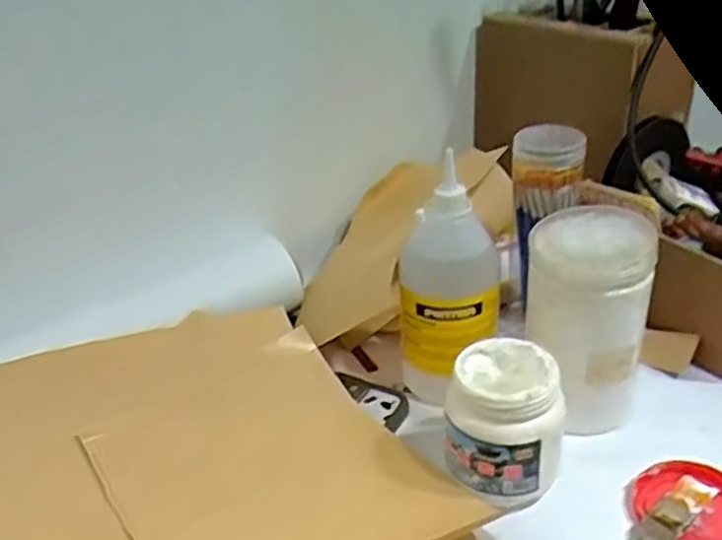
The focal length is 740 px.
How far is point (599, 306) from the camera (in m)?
0.502
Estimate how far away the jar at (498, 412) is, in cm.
50.0
